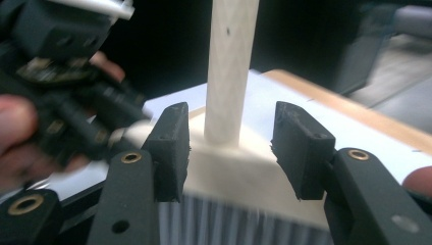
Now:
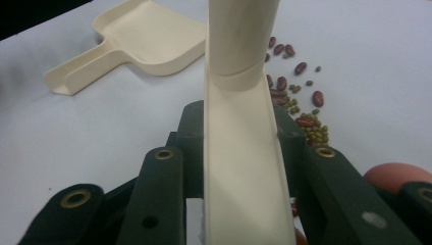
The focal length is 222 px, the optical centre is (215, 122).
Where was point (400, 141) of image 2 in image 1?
out of view
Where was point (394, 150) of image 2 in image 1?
out of view
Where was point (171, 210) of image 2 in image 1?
on the gripper
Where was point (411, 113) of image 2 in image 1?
out of view
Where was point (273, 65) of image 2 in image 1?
hidden
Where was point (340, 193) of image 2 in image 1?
on the gripper
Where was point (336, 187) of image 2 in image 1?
on the gripper
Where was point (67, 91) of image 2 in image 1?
hidden
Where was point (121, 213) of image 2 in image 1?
on the gripper
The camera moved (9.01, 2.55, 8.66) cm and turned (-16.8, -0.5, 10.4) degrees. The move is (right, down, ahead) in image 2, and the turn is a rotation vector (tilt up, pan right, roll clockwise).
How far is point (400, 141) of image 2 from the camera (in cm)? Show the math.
Same point in image 1: out of view, so can't triangulate
Depth by eye ≈ 15.4 cm
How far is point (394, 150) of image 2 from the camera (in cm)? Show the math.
Same point in image 1: out of view, so can't triangulate
Depth by eye ≈ 15.1 cm
